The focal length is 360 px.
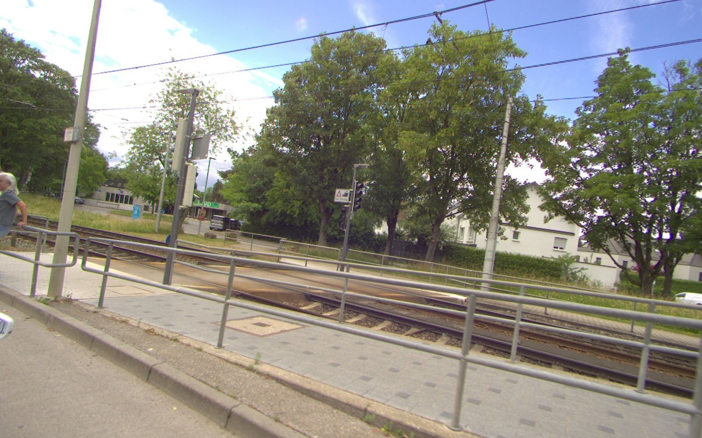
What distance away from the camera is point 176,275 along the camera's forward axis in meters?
9.26

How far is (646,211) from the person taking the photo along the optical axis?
1764cm

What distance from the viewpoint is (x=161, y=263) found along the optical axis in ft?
35.9

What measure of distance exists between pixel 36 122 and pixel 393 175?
119 feet

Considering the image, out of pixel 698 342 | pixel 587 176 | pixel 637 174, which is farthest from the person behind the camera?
pixel 587 176

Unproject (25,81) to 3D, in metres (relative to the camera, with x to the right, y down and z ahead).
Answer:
(-31.79, -13.82, 35.06)

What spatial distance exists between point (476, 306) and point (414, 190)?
481 inches

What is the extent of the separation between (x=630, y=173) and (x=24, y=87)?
49218mm

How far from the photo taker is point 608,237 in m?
21.0

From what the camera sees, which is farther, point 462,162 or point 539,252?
point 539,252

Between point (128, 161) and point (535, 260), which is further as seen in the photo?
point (535, 260)

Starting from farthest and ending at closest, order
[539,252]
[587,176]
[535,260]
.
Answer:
[539,252] → [535,260] → [587,176]

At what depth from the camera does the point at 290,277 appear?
11.3 metres

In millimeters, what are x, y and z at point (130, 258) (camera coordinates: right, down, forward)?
(-7631, 996, 12392)

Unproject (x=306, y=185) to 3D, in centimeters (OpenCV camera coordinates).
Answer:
(-274, -248, 2166)

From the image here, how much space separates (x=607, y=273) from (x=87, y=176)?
86.7 meters

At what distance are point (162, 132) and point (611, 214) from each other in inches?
1140

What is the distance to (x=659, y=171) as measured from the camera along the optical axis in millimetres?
16826

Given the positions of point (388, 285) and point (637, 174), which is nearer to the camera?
point (388, 285)

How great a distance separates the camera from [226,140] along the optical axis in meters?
26.4

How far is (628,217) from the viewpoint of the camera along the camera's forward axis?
1851cm

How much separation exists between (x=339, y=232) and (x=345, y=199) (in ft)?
77.1

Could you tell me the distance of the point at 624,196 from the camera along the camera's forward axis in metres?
17.4
